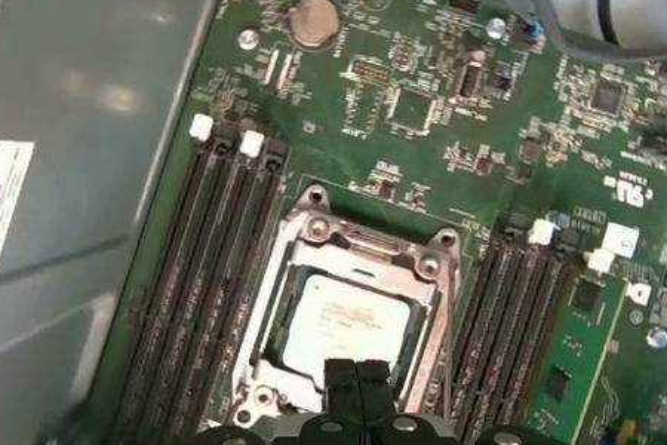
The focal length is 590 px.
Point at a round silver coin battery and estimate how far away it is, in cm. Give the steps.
Pixel: (314, 20)
Endpoints: (289, 27), (339, 13)
Apparent span = √((339 − 289)² + (27 − 13)²) = 52 px
Actual span ≈ 2.1 cm
Distance from the camera = focal length × actual span ÷ apparent span = 590 × 2.1 ÷ 52 = 23.8 cm
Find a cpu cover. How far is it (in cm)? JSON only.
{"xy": [371, 242], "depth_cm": 23.2}
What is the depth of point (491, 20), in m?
0.24
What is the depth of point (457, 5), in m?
0.23
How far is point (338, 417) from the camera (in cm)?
11.4
